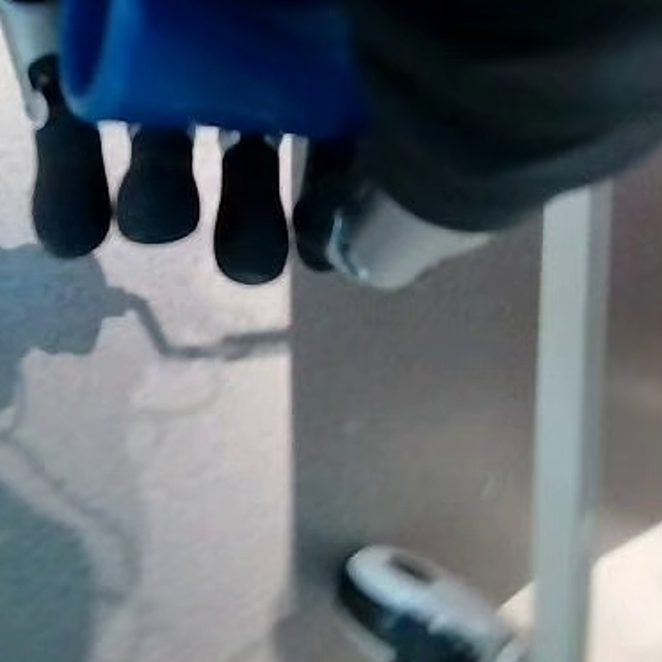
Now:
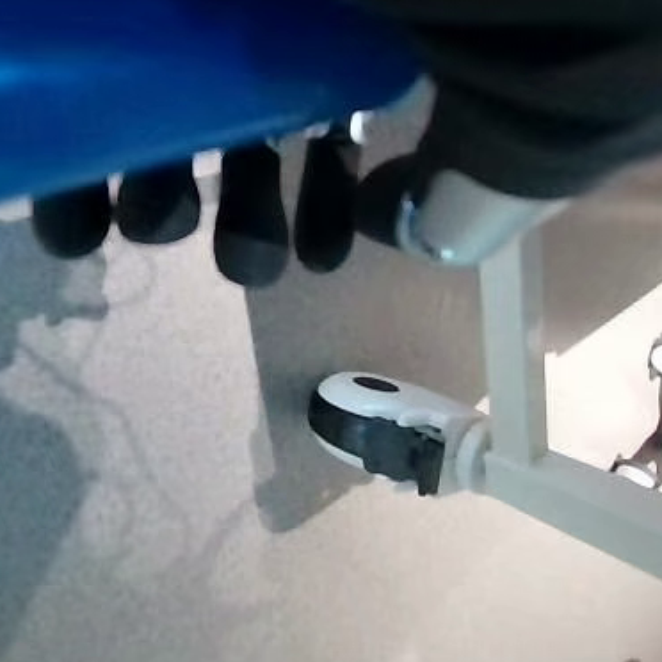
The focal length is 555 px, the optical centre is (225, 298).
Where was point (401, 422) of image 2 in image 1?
[432, 629]
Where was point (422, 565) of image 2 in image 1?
out of view
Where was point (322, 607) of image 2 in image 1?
out of view
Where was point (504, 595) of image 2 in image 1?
out of view
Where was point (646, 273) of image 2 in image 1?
out of view
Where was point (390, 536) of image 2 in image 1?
out of view
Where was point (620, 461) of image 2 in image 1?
out of view
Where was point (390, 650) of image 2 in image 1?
out of view
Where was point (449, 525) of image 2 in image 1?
out of view
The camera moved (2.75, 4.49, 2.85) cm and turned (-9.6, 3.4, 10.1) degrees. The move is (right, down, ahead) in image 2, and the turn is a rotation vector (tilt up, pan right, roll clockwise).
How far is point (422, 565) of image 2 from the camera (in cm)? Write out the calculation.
Match in image 1: out of view, so can't triangulate
Depth: about 67.4 cm
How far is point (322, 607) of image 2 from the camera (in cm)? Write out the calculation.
Match in image 1: out of view, so can't triangulate
Depth: about 60.0 cm
